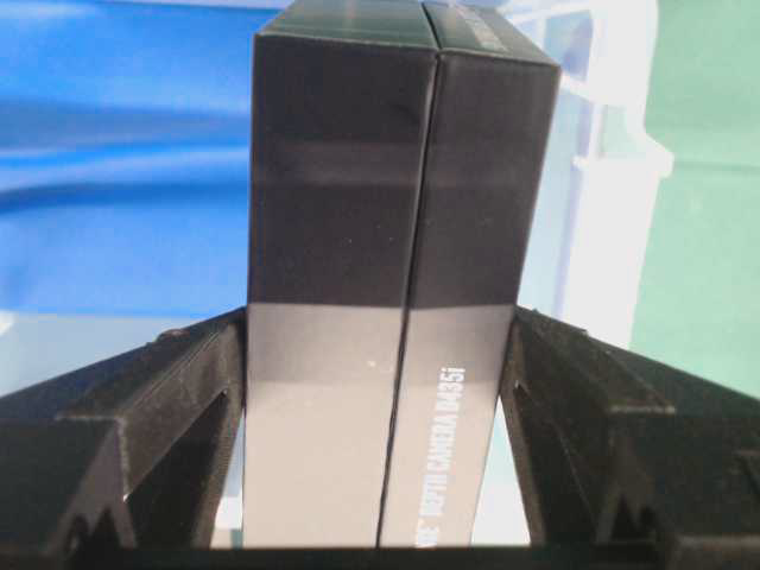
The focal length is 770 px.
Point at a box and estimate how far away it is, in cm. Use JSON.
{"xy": [344, 68], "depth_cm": 12.3}
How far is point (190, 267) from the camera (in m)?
0.377
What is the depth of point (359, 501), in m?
0.160
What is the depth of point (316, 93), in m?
0.126
